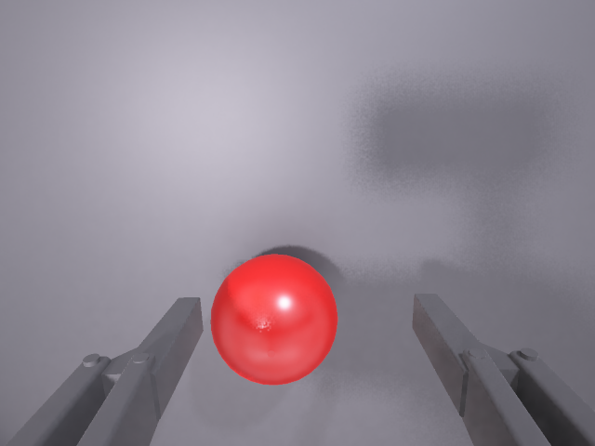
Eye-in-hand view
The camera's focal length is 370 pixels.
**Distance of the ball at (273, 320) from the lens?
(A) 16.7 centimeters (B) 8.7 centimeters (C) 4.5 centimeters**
(A) 16.7 centimeters

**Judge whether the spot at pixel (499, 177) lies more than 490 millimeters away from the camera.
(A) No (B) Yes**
(A) No

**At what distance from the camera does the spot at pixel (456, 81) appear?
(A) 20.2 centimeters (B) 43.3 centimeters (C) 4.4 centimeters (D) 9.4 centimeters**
(A) 20.2 centimeters

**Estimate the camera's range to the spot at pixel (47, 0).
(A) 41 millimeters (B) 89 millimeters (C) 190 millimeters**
(C) 190 millimeters

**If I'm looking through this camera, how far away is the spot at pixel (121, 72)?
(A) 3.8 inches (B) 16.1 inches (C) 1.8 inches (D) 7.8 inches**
(D) 7.8 inches

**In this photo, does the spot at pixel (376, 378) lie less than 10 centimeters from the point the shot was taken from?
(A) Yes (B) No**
(B) No

